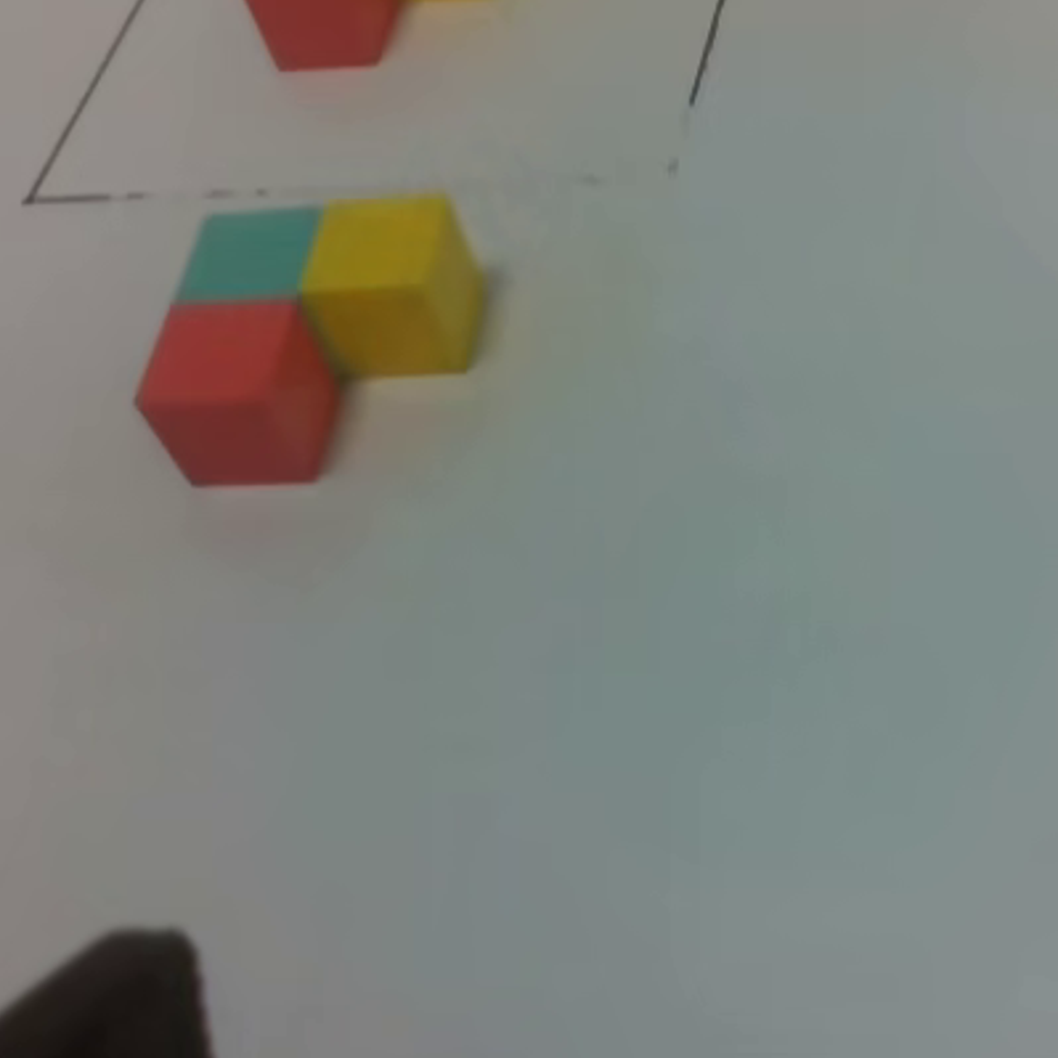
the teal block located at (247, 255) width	3.8 centimetres.
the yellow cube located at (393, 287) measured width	5.9 centimetres.
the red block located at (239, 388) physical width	5.9 centimetres.
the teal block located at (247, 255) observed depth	50.5 centimetres.
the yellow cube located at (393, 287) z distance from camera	48.8 centimetres.
